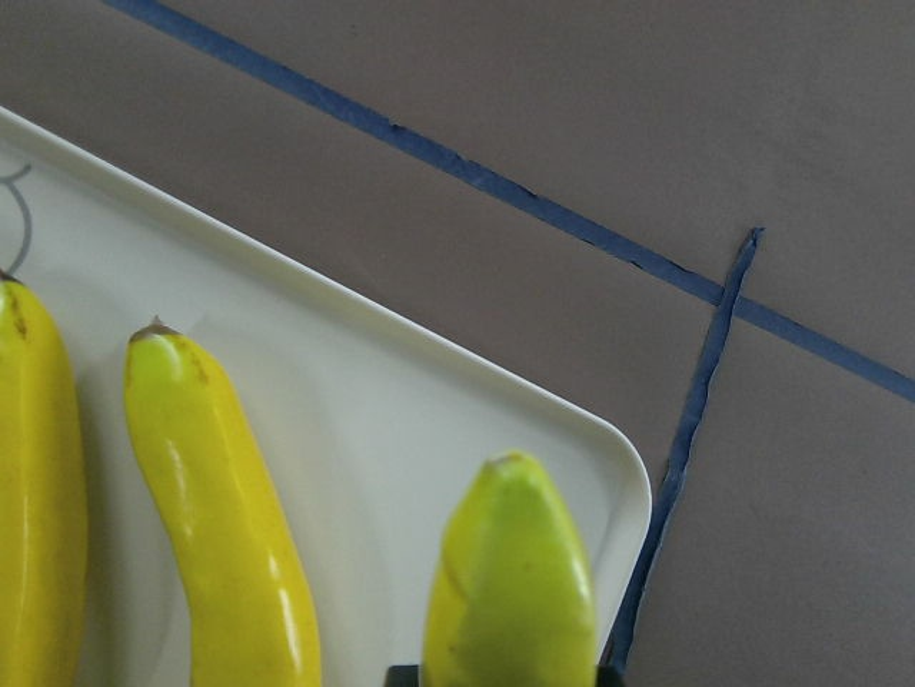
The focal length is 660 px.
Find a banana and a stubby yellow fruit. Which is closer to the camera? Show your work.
Banana: at (195, 447), depth ≈ 20.9 cm
Stubby yellow fruit: at (509, 621), depth ≈ 13.8 cm
Compare the depths: 13.8 < 20.9
Closer to the camera: stubby yellow fruit
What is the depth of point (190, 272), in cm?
24.7
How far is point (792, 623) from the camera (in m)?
0.287
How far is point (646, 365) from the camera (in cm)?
28.5
